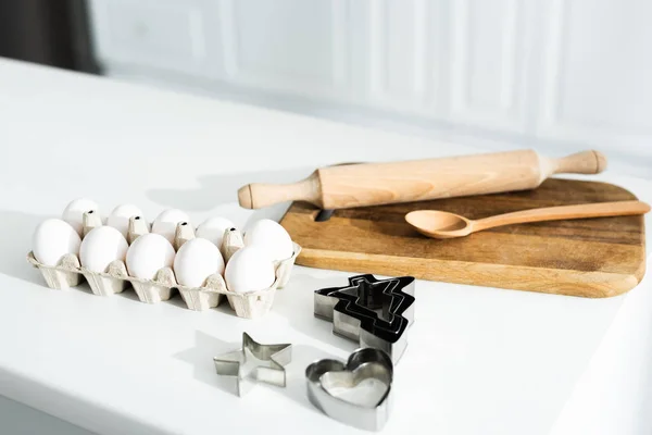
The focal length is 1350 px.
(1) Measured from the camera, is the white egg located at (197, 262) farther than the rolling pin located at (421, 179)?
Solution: no
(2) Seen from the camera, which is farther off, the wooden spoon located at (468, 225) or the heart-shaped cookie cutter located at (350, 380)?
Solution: wooden spoon
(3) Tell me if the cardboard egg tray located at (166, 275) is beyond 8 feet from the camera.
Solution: no
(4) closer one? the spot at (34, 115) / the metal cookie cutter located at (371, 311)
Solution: metal cookie cutter located at (371, 311)
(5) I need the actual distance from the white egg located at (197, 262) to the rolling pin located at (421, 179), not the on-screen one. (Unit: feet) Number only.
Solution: 1
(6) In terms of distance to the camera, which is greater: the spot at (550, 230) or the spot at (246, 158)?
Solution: spot at (246, 158)
